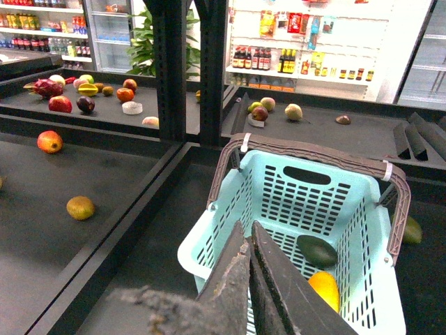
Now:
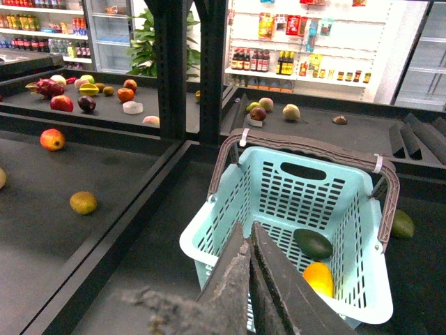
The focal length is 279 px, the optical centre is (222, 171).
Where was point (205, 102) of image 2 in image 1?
[206, 103]
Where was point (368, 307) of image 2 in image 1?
[378, 325]
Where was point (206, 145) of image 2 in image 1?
[207, 147]
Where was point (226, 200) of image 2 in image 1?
[227, 207]
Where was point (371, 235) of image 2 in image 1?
[380, 246]
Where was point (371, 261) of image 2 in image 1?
[380, 274]
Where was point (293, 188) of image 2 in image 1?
[296, 192]
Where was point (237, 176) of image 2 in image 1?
[239, 181]
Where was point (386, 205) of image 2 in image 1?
[396, 215]
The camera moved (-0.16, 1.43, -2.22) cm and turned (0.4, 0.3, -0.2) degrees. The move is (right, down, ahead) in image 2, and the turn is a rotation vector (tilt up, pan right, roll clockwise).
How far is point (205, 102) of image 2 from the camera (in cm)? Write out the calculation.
Same point in image 1: (206, 103)
Lens distortion: small
Without the rotation = (206, 103) rotated by (-0.4, -0.3, 0.2) degrees = (205, 105)
Disparity in y = 105 − 102 = 3 px, too small to triangulate
Estimated depth ≈ 91.9 cm
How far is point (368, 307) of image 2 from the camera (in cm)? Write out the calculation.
Same point in image 1: (378, 325)
Lens distortion: small
Without the rotation = (378, 325) rotated by (-0.4, -0.3, 0.2) degrees = (376, 328)
Disparity in y = 328 − 307 = 21 px
Pixels from centre = 328 − 171 = 157 px
Depth = (focal length × move down − pixels from centre × move ahead) ÷ disparity = (279 × 1.43 − 157 × (-2.22)) ÷ 21 = (398.97 − (-348.54)) ÷ 21 = 747.51 ÷ 21 = 35.6 cm
